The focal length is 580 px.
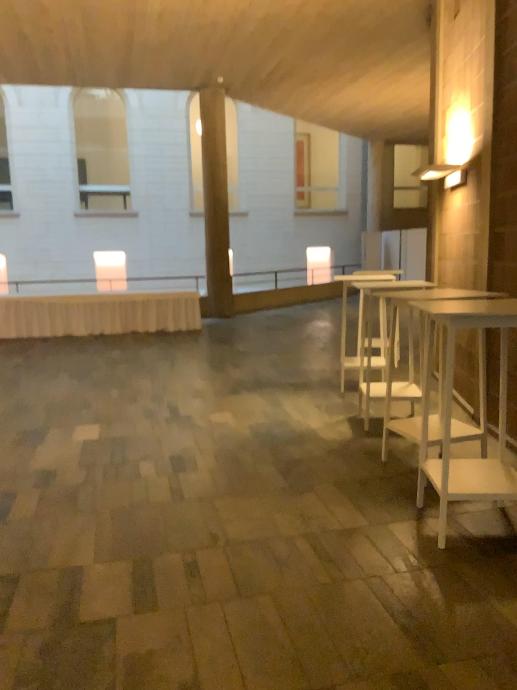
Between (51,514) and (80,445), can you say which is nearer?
(51,514)

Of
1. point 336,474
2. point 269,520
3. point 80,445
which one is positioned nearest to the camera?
point 269,520

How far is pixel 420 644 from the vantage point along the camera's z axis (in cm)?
218

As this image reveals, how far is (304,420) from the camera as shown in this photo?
494 centimetres

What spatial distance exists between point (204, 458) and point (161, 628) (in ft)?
6.12

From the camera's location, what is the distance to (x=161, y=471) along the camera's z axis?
3902 millimetres

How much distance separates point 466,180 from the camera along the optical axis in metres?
4.64

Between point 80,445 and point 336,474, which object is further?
point 80,445

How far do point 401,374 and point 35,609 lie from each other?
2.66 meters

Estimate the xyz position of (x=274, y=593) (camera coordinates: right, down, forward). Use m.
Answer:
(0.07, 1.11, 2.51)

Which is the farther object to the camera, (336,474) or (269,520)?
(336,474)

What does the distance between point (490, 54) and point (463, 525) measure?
11.0 feet

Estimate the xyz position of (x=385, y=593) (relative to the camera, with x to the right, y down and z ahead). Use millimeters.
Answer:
(552, 1103, 2504)

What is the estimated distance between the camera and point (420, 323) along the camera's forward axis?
330 cm

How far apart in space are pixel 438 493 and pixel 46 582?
193cm

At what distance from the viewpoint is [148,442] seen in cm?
449

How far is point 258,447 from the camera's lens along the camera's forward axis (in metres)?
4.34

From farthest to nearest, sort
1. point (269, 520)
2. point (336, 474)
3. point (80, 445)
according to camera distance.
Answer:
point (80, 445), point (336, 474), point (269, 520)

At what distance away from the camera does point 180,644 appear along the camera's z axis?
7.25ft

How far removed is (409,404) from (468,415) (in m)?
0.38

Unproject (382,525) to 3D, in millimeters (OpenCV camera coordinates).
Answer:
(669, 1006, 3100)

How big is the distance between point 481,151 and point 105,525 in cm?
378

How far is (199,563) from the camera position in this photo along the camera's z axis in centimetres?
275
